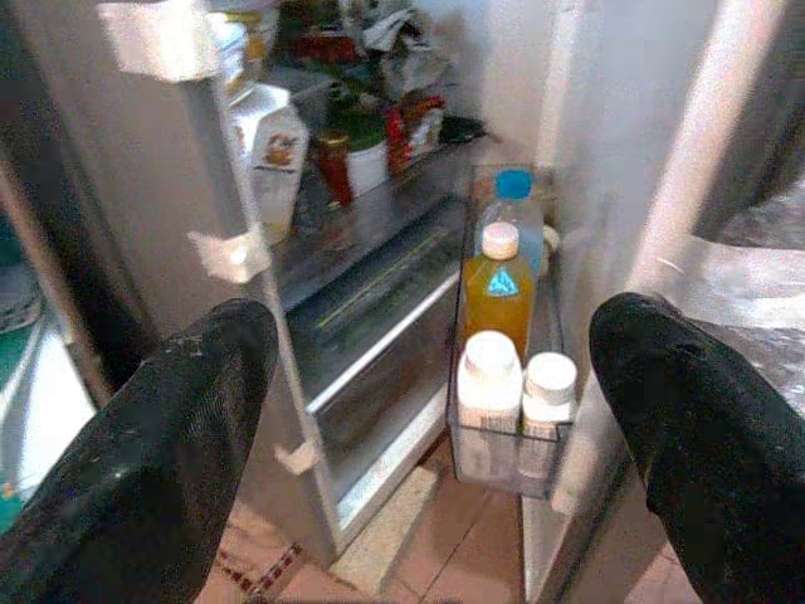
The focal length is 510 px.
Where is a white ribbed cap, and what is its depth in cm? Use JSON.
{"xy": [501, 238], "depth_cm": 42.2}
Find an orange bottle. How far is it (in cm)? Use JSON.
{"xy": [498, 282], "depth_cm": 42.8}
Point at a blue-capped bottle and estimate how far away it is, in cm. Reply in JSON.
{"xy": [512, 206], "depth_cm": 46.6}
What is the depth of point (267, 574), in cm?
79.3
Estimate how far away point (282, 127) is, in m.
0.539
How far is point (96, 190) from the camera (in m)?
0.454
